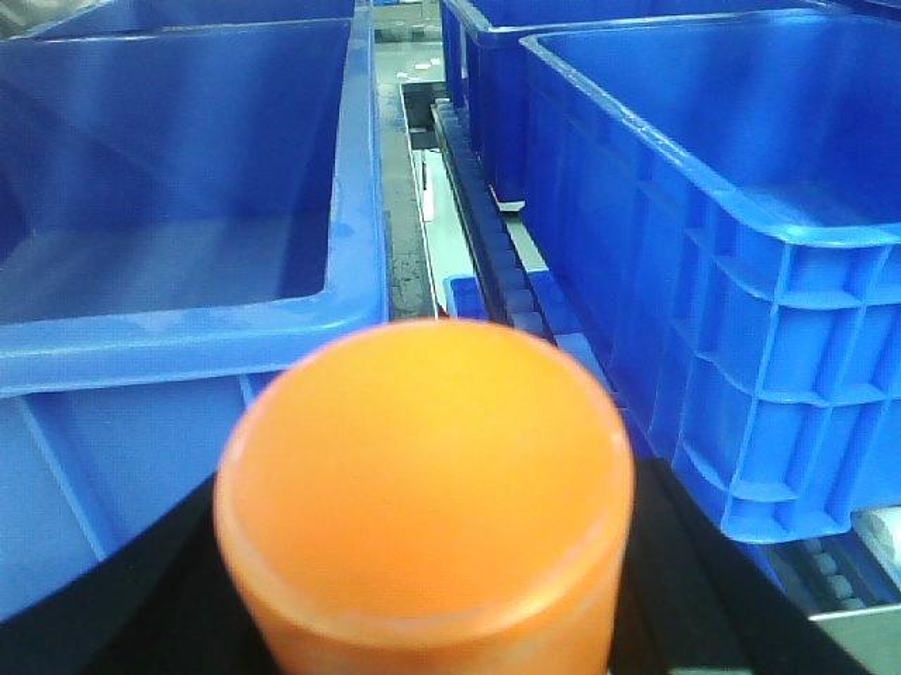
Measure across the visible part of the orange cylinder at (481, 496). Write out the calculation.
Real size ≈ 4.6 cm
Endpoints: (214, 496), (634, 496)
Size in pixels = 634 - 214 = 420 px
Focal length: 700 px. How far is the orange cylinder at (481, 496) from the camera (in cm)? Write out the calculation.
Depth = focal length * real size / size in pixels = 700 * 4.6 / 420 = 7.7 cm
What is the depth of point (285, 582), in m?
0.070
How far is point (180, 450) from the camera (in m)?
0.208
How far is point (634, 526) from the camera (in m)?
0.090
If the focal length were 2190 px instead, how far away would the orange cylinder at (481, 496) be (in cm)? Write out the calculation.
Depth = focal length * real size / size in pixels = 2190 * 4.6 / 420 = 24.0 cm
